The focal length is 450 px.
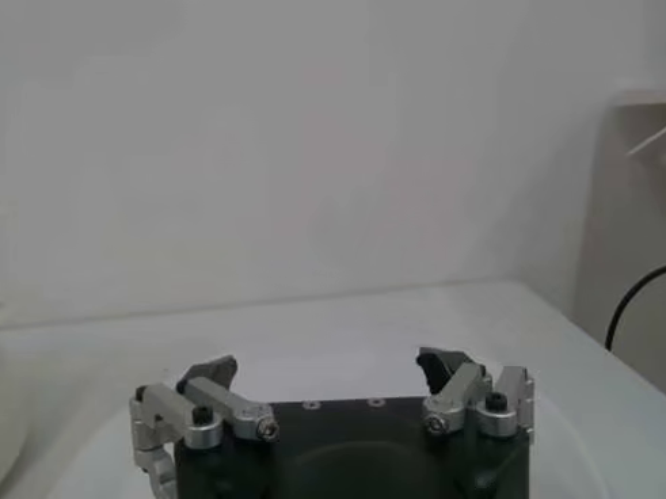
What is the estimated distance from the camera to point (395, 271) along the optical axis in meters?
0.592

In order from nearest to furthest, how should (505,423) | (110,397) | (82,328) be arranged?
(505,423), (110,397), (82,328)

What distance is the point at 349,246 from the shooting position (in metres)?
0.582

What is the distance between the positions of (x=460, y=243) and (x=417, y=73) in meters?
0.212

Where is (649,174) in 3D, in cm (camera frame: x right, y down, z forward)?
(36.4, -8.7, 53.8)

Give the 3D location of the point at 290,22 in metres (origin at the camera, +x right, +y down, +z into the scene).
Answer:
(-0.048, -0.254, 0.501)

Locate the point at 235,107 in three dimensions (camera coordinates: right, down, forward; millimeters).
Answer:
(-117, -169, 529)

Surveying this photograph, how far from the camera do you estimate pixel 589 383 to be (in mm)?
367

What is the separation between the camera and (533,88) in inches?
20.60

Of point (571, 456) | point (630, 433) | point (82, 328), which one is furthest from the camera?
point (82, 328)

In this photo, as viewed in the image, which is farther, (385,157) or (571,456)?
(385,157)

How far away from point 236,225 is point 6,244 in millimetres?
315

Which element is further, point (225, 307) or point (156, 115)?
point (225, 307)

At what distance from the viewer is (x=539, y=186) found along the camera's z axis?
21.94 inches

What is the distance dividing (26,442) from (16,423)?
0.048 meters

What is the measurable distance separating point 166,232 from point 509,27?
0.473 meters

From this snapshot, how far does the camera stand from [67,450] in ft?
1.092

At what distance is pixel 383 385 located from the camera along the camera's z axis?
376mm

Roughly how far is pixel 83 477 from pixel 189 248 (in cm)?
34.6

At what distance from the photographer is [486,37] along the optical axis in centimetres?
50.7

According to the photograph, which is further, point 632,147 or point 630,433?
point 632,147

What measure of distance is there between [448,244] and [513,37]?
24.5 cm

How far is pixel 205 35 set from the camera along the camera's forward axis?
0.505m
